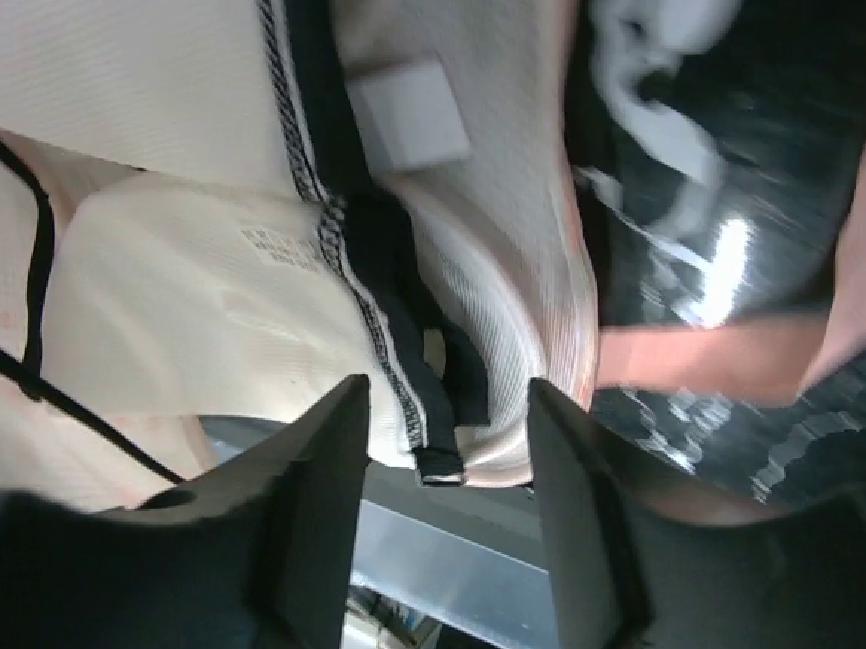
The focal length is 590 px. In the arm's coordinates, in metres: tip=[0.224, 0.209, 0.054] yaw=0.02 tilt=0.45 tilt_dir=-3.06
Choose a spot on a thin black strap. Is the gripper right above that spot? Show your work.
Thin black strap: pixel (43, 249)
Going straight down, the gripper lands at: (478, 328)
Error right in the image ≈ -0.159 m
Error up in the image ≈ -0.016 m, after correcting for the viewing angle (in raw pixels, the point is above the landing spot)
Image right, in the arm's axes = (cos(yaw), sin(yaw)) = (cos(0.02), sin(0.02)) = (1.000, 0.020)
Image up, in the arm's axes = (-sin(yaw), cos(yaw)) = (-0.020, 1.000)
Move = error right × image right + error up × image up = -0.159 × (1.000, 0.020) + (-0.016) × (-0.020, 1.000) = (-0.159, -0.019) m
Goal = tip + move = (0.224, 0.209) + (-0.159, -0.019) = (0.065, 0.190) m
Length of the move = √((-0.159)² + (-0.019)²) = 0.160 m
Lined up (within 0.02 m)? 0.160 ≥ 0.02, so no
